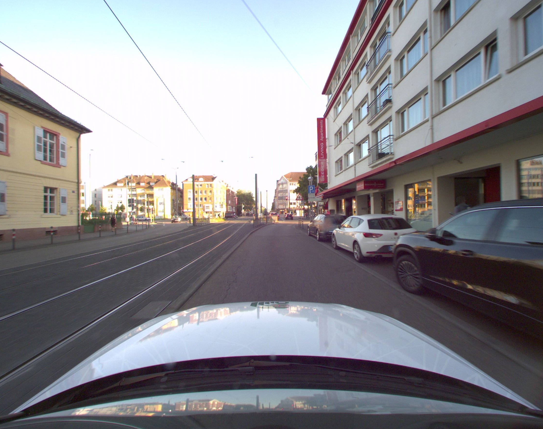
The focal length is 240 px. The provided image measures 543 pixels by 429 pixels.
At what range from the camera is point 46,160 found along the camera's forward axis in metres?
16.9

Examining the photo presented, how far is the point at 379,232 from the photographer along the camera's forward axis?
6718 mm

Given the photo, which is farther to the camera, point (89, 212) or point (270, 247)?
point (89, 212)

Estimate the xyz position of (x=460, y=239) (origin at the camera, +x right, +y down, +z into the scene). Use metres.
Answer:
(2.62, 0.34, 3.33)

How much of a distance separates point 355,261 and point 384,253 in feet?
3.01

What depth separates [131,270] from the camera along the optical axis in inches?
244

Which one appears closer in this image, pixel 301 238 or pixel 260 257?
pixel 260 257

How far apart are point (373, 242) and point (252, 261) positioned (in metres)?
3.64

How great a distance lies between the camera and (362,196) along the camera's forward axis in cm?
1869

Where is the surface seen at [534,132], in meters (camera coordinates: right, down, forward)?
(6.72, -2.06, 6.14)

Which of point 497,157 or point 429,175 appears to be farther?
point 429,175

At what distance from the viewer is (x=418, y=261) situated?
411 cm

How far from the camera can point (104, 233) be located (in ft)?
65.8

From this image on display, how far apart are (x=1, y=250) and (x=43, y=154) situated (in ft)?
28.3

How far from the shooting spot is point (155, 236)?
16835 millimetres

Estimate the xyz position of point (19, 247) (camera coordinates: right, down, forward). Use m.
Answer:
(-12.95, 1.68, 11.87)

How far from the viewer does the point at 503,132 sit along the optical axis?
6.01 m

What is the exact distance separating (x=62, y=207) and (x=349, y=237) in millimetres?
21340

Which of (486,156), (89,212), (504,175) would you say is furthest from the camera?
(89,212)

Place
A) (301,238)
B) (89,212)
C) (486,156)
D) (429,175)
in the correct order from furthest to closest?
1. (89,212)
2. (301,238)
3. (429,175)
4. (486,156)

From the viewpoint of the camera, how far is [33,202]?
15.8m

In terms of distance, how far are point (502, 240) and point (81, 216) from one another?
84.2 ft

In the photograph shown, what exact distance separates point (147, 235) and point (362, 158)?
1753 centimetres
